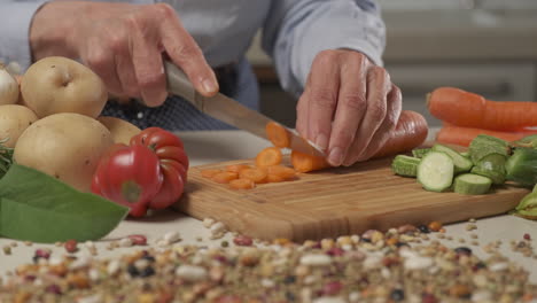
Quick check: width of the raw vegetable near (64,147)? Reply in plain English.
=> Probably around 0.3 ft.
Can you tell how far the kitchen knife near (231,110) is from the camera? Reply in plain English.
=> 4.4 ft or so.
Estimate depth: the raw vegetable near (64,147). Reply in plain English.
=> It's about 3.9 ft away.
